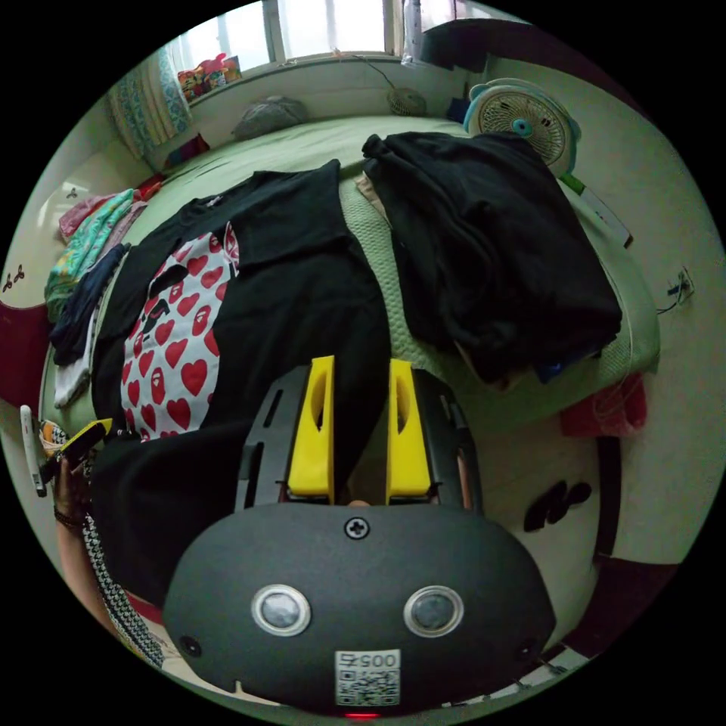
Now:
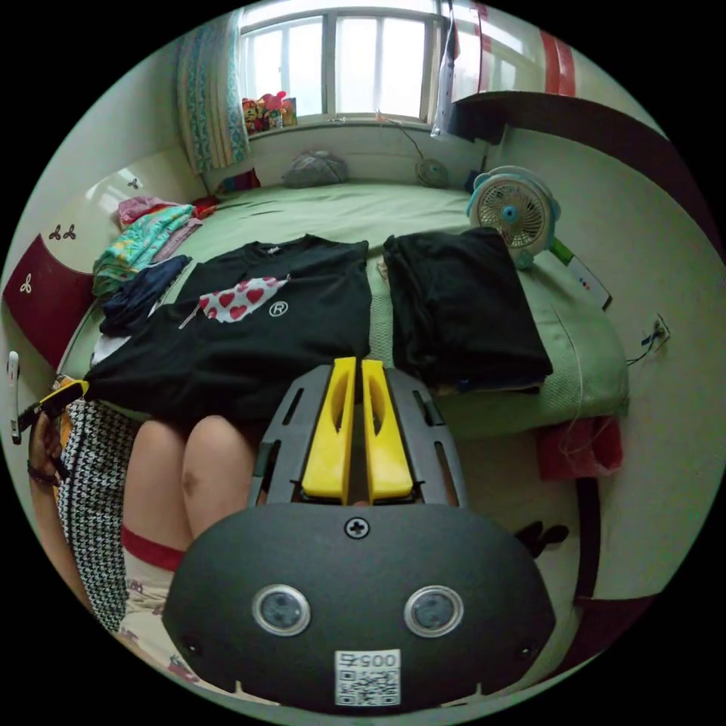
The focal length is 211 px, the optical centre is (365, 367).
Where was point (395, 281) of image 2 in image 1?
[391, 195]
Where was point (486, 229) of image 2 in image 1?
[505, 135]
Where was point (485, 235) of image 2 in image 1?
[509, 139]
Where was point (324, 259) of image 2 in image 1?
[276, 192]
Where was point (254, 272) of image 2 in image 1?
[190, 234]
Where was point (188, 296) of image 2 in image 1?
[123, 289]
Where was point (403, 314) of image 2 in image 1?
[417, 242]
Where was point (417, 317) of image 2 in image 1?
[450, 241]
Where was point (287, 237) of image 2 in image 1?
[234, 183]
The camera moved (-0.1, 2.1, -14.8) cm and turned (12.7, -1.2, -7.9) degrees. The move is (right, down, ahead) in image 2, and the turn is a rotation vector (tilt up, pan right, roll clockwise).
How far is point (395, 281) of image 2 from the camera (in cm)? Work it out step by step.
In image 1: (391, 195)
Lens distortion: too large to triangulate
Depth: about 36.4 cm
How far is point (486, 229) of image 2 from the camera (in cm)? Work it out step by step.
In image 1: (505, 135)
Lens distortion: too large to triangulate
Depth: about 36.1 cm
